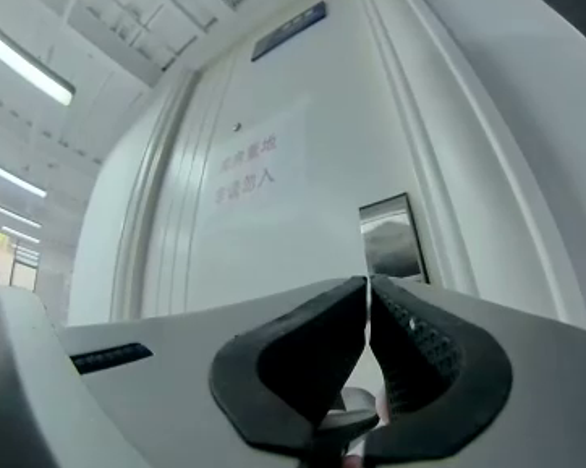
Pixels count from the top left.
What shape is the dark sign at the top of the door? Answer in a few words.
A long, thin rectangle
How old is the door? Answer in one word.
Unknown
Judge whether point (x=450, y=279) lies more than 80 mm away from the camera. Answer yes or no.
yes
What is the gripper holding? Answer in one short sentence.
The gripper doesn't appear to be holding anything.
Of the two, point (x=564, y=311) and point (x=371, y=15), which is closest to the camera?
point (x=564, y=311)
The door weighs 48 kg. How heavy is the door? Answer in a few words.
48 kg
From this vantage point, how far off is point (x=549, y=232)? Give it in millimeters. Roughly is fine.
131 mm
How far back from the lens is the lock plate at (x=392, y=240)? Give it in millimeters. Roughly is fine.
275 mm
